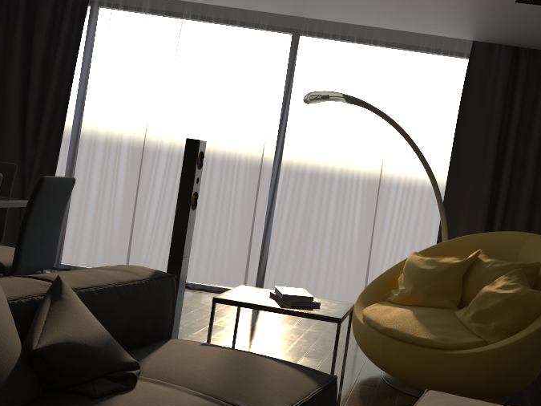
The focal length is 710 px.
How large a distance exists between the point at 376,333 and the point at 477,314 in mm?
609

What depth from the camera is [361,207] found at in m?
6.42

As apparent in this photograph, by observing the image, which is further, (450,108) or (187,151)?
(450,108)

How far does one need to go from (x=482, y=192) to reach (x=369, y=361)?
1.95 meters

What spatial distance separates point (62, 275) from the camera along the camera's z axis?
2746 mm

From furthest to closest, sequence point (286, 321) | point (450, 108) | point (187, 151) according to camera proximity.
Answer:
point (450, 108), point (286, 321), point (187, 151)

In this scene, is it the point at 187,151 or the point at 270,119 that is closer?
the point at 187,151

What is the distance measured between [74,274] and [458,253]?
2896 millimetres

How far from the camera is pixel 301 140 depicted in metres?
6.50

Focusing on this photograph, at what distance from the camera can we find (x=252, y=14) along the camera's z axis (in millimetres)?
6493

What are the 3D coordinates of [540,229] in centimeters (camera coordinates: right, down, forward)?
(233, 24, 588)

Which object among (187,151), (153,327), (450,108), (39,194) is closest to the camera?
(153,327)

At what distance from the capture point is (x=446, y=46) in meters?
6.23

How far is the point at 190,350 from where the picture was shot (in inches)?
111

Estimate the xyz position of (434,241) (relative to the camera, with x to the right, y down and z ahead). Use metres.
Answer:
(1.50, 0.35, 6.34)

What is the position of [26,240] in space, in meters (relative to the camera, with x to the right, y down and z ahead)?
(-1.32, 0.20, 4.11)

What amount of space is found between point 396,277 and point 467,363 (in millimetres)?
1291

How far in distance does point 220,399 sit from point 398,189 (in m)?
4.22

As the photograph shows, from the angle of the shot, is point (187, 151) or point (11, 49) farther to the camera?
point (11, 49)

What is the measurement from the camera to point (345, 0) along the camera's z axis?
203 inches

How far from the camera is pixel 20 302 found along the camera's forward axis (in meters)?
2.38

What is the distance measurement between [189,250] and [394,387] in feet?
5.01

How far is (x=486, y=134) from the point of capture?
19.2 feet
